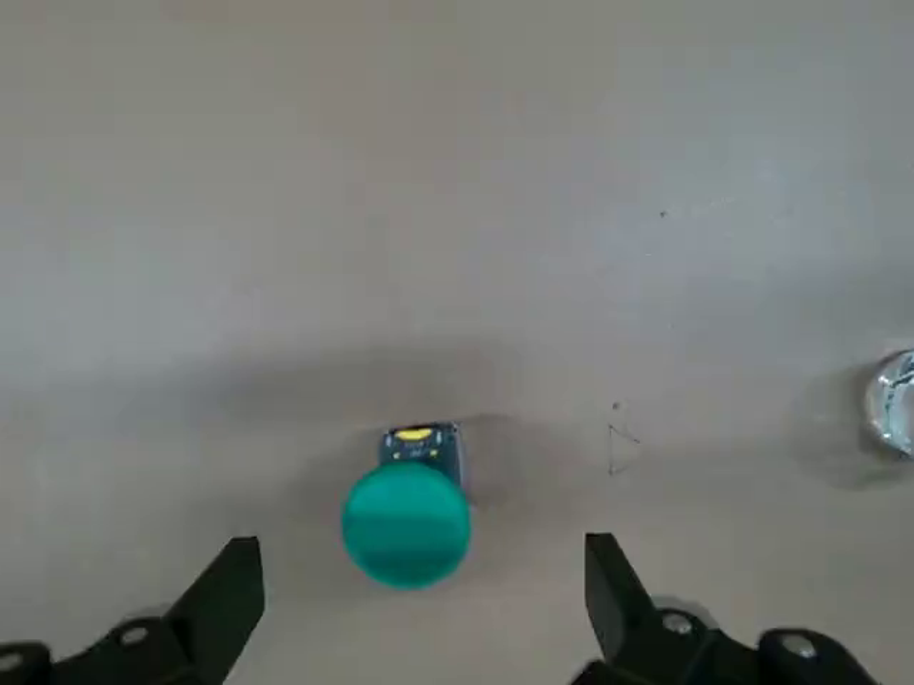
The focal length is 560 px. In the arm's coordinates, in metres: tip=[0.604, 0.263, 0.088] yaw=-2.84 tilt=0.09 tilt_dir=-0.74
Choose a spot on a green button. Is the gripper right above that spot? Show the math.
Green button: pixel (406, 523)
Spot straight below the gripper: (431, 527)
Error right in the picture ~ -0.008 m
Error up in the picture ~ 0.000 m
Picture right, in the arm's axes = (cos(yaw), sin(yaw)) = (cos(-2.84), sin(-2.84)) = (-0.955, -0.297)
Picture up, in the arm's axes = (-sin(yaw), cos(yaw)) = (0.297, -0.955)
Move = error right * picture right + error up * picture up = -0.008 * (-0.955, -0.297) + 0.000 * (0.297, -0.955) = (0.008, 0.002) m
Goal = tip + move = (0.604, 0.263) + (0.008, 0.002) = (0.612, 0.265) m
Distance to move = sqrt(0.008**2 + 0.002**2) = 0.008 m
Lined up (within 0.02 m)? 0.008 < 0.02, so yes
